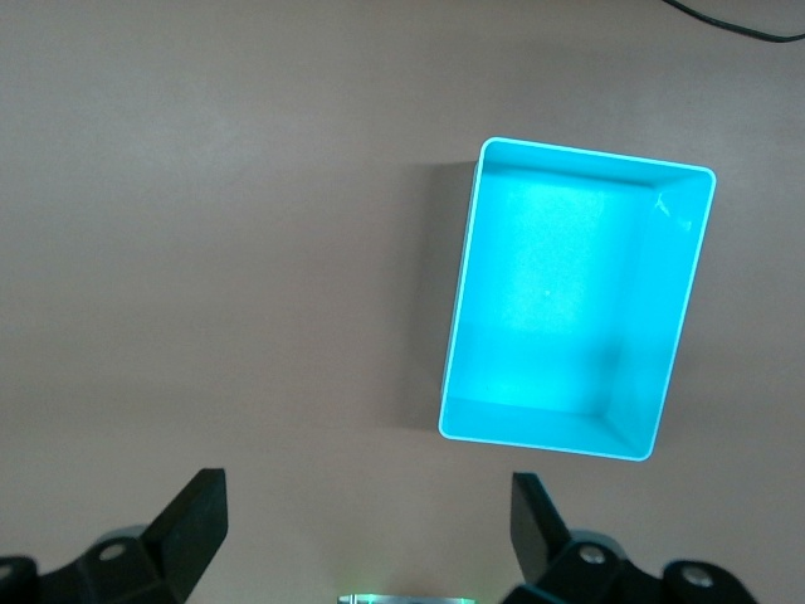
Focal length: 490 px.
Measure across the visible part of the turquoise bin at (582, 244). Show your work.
Actual size ≈ 32.8 cm
Opposite edges: (553, 450), (598, 152)
Size in the image = sqrt((598 - 553)^2 + (450 - 152)^2) = 301 px
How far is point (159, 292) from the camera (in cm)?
61.0
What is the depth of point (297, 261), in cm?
60.4
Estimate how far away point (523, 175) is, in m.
0.59
